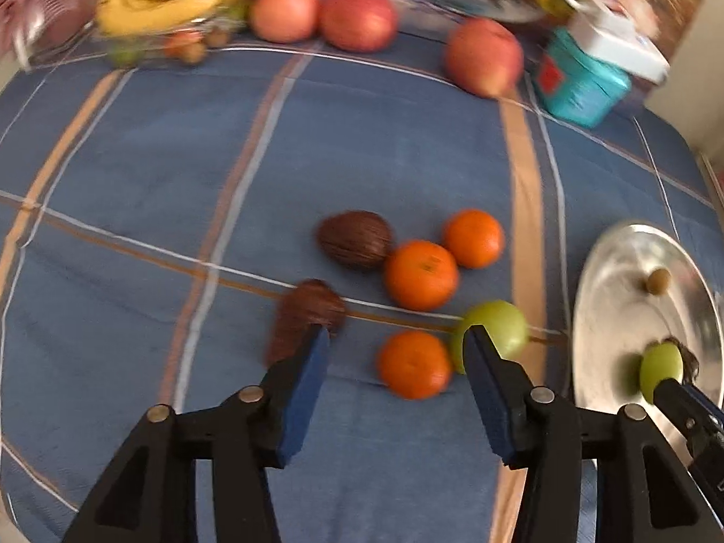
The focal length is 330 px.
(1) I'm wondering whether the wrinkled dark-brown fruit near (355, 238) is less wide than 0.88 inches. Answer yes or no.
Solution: no
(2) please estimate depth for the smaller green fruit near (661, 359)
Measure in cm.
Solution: about 17.0 centimetres
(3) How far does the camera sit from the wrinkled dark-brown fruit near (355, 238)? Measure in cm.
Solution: about 17.2 centimetres
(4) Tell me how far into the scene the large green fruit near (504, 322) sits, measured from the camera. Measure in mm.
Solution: about 160 millimetres
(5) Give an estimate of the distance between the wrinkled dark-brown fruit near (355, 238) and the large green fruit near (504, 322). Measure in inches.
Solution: about 3.5 inches
